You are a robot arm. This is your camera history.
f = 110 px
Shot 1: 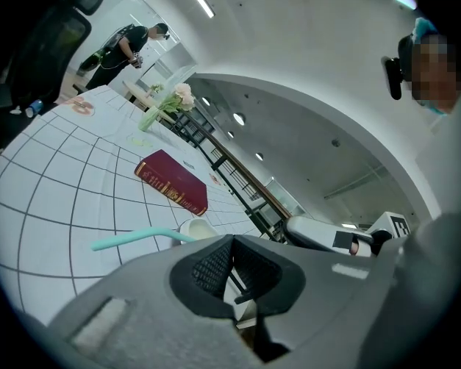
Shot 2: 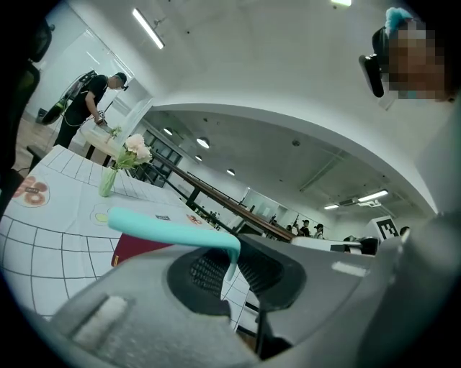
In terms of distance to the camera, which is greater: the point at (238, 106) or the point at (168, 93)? point at (168, 93)
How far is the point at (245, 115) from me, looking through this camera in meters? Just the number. 1.426
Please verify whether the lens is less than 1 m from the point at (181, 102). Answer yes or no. No
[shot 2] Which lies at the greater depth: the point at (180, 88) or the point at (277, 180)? point at (277, 180)
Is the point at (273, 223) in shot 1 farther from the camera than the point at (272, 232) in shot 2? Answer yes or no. Yes
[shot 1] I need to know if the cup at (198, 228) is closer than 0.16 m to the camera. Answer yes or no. No
